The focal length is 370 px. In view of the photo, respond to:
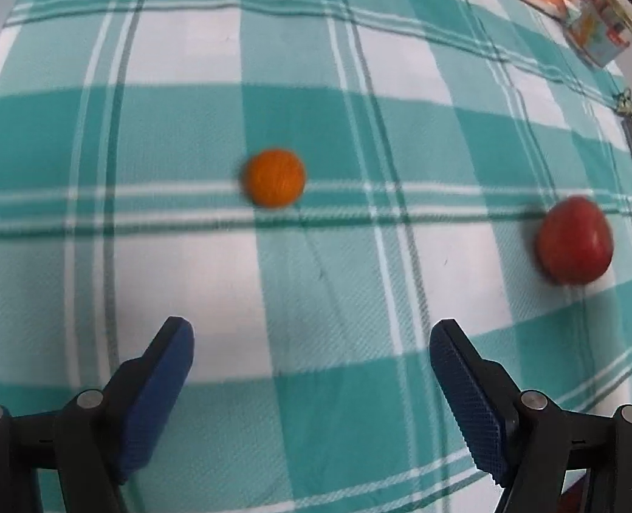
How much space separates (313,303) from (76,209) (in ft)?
0.46

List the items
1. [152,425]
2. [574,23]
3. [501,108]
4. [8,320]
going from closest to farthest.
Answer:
[152,425], [8,320], [501,108], [574,23]

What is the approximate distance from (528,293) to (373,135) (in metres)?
0.17

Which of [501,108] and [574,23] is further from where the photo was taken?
[574,23]

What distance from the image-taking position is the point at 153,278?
0.18 m

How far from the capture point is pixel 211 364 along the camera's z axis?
176 millimetres

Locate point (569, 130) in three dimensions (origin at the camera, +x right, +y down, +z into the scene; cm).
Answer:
(28.5, -13.3, 33.2)

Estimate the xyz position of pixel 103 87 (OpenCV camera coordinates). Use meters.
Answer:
(-0.135, -0.104, 0.191)

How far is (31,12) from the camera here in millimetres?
184

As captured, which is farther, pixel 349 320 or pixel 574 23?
pixel 574 23

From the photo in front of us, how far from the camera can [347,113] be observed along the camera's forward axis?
0.24m

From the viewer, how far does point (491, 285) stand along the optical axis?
24.0 cm

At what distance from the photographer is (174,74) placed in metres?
0.21

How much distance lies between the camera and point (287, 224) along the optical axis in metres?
0.21

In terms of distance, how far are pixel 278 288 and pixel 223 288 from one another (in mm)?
29

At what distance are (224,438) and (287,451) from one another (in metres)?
0.03

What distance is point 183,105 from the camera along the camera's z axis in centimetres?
20.5

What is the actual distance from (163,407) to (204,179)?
0.462 feet

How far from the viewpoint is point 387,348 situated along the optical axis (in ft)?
0.67

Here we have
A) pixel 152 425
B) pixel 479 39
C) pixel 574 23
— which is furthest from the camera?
pixel 574 23

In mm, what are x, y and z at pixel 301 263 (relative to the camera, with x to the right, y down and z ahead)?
(-8, 4, 203)

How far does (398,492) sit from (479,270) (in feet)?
0.50

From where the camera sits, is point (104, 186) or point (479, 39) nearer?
point (104, 186)
